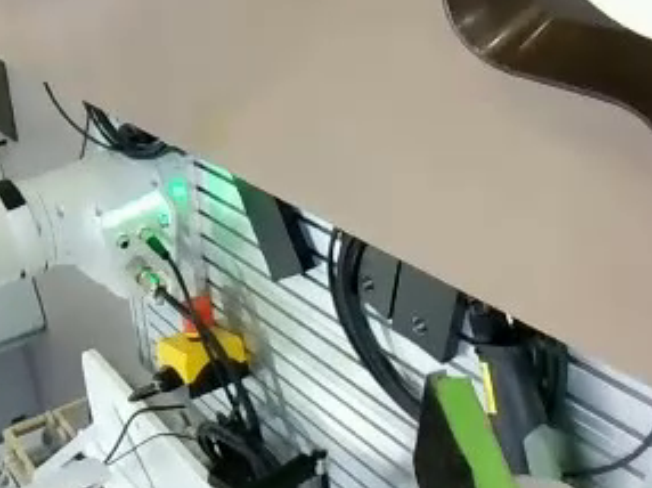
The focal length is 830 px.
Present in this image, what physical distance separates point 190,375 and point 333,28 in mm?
583

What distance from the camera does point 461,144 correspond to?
0.374 meters

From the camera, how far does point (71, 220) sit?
911mm

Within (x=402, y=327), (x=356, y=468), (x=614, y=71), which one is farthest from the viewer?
(x=356, y=468)

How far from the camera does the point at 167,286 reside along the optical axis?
0.954 meters

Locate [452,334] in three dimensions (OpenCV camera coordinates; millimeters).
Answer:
(99, 70, 637)

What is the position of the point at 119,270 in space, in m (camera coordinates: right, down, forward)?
(-0.244, 0.033, 0.962)

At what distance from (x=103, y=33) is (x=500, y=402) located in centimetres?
41.7

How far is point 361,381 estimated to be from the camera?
0.782 meters

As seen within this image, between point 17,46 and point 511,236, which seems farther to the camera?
point 17,46

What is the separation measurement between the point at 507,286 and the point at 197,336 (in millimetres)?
607

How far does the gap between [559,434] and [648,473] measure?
8.4 centimetres

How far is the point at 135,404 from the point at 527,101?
0.909 m

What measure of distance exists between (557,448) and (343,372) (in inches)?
10.84

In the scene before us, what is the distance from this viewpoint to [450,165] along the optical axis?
38.5 cm

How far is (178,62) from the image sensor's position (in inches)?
21.72

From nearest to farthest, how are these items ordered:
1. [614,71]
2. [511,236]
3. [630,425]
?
[614,71], [511,236], [630,425]

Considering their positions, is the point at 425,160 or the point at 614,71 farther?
the point at 425,160

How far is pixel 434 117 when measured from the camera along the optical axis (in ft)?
1.249

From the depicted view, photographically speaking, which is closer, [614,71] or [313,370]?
[614,71]

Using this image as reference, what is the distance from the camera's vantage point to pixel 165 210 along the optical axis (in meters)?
0.940

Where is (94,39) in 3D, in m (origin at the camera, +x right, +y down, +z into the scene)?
(-0.189, -0.169, 0.650)

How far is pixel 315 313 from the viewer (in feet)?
2.651
